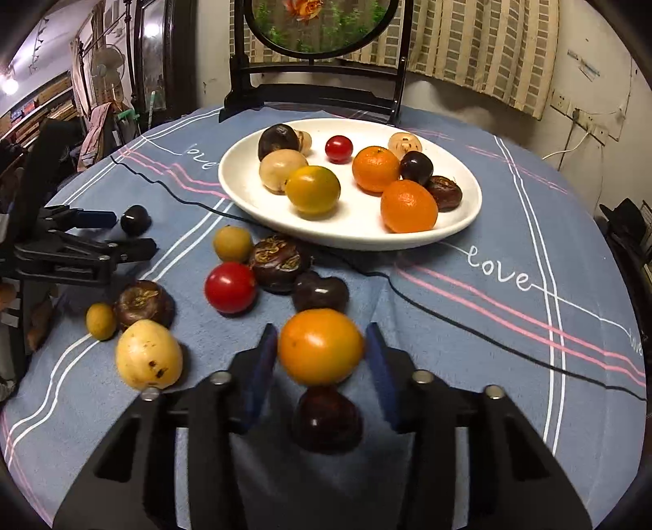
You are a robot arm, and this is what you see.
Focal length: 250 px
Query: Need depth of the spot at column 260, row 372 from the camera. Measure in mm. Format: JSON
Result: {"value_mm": 85}
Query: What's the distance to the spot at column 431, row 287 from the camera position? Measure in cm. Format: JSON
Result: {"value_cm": 16.2}
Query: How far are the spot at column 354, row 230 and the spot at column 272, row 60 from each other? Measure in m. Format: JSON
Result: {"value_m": 1.192}
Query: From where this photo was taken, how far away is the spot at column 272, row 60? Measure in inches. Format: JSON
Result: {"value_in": 34.3}
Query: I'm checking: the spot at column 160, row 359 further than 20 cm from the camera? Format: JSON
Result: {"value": false}
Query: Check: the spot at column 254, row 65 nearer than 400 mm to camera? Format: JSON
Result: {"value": false}
